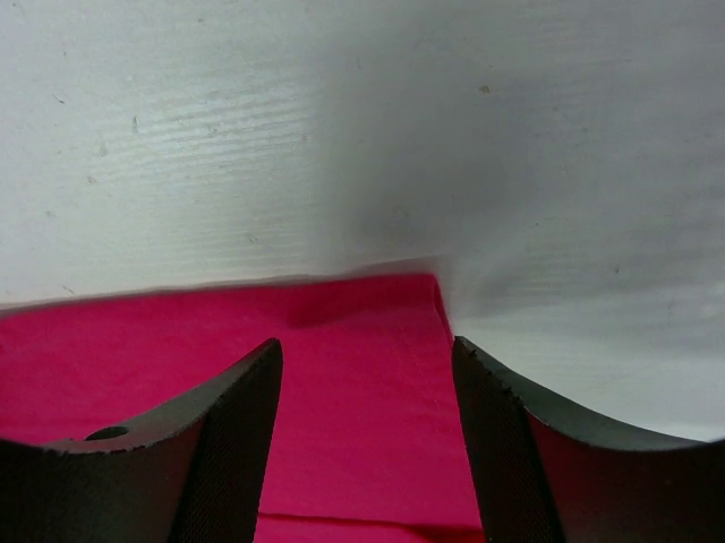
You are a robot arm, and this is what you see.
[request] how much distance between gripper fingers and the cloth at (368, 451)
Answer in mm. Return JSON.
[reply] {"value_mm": 124}
